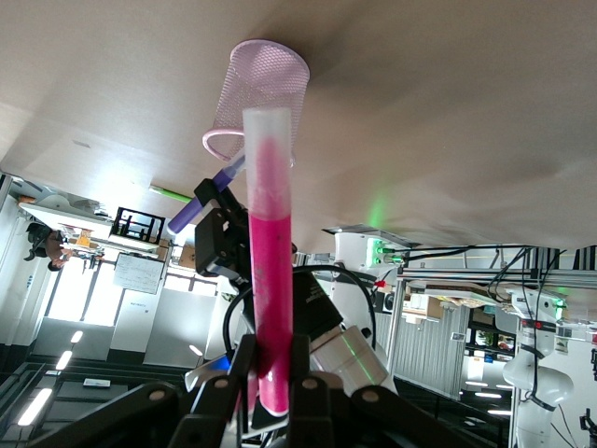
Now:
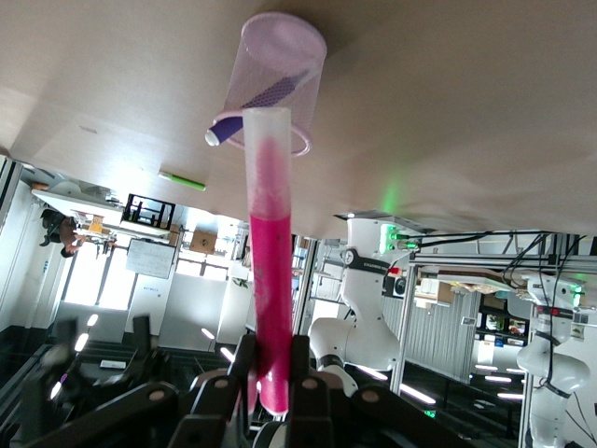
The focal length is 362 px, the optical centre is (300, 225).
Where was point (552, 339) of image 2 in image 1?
[536, 352]
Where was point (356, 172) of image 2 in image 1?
[342, 187]
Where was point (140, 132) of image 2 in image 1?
[132, 146]
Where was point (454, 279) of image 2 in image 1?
[441, 293]
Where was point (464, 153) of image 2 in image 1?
[442, 170]
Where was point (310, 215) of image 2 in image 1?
[298, 229]
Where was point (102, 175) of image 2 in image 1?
[92, 189]
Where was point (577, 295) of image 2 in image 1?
[559, 308]
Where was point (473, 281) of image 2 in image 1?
[459, 295]
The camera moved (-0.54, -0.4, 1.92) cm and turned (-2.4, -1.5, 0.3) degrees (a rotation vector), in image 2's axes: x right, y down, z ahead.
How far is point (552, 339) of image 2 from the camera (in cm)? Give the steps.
In image 1: (536, 352)
Lens distortion: small
With the camera's turn undone = (536, 352) rotated by (2.4, 1.5, -0.3) degrees = (547, 336)
Shift in x = 547 - 552 = -5 px, too small to triangulate
Estimated depth: about 134.0 cm
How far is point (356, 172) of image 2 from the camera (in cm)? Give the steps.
In image 1: (342, 187)
Lens distortion: small
With the camera's turn undone = (342, 187) rotated by (2.4, 1.5, -0.3) degrees = (352, 171)
Shift in x = 352 - 356 = -4 px, too small to triangulate
Estimated depth: about 65.3 cm
